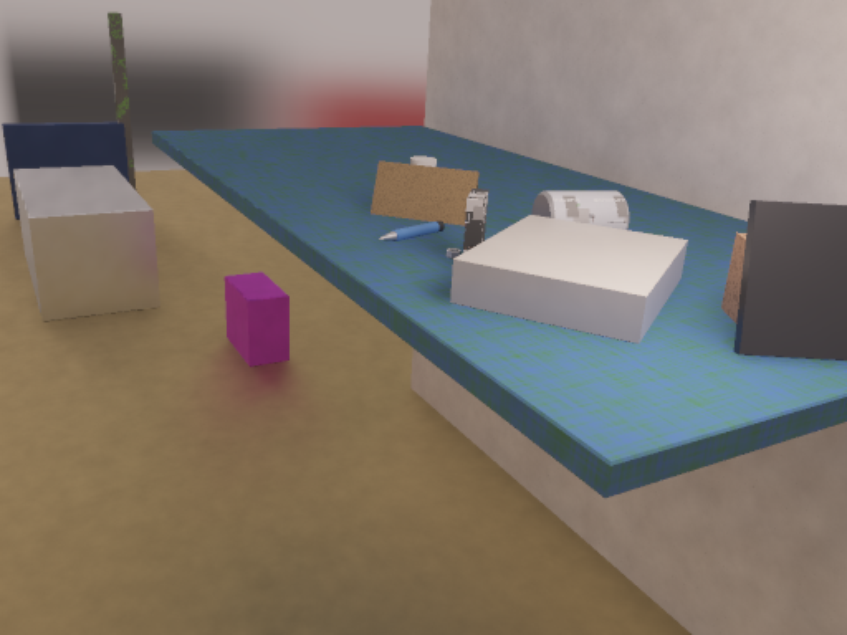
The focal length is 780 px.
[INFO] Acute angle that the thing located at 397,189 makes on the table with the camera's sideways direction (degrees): 17
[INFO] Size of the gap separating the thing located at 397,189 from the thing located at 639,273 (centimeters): 13.1
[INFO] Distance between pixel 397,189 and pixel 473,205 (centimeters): 26.8
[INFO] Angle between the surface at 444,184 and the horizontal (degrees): 67
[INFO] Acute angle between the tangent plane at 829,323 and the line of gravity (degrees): 14
